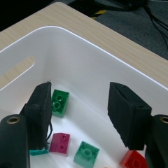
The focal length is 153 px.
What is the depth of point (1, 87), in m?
0.350
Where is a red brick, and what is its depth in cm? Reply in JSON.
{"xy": [133, 159], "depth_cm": 23.7}
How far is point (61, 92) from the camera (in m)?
0.305
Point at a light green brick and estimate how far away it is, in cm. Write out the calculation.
Position in the image: (87, 153)
Edge pixels: (77, 150), (95, 160)
Apparent size = sqrt((95 - 77)**2 + (160 - 150)**2) = 21 px
Real size ~ 3.2 cm
Distance = focal length * real size / apparent size = 153 * 3.2 / 21 = 23.3 cm
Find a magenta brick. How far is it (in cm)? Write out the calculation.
Position in the image: (60, 143)
Edge pixels: (58, 153), (61, 133)
Apparent size = sqrt((61 - 58)**2 + (153 - 133)**2) = 20 px
Real size ~ 3.1 cm
Distance = focal length * real size / apparent size = 153 * 3.1 / 20 = 23.7 cm
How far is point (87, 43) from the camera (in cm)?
21.0
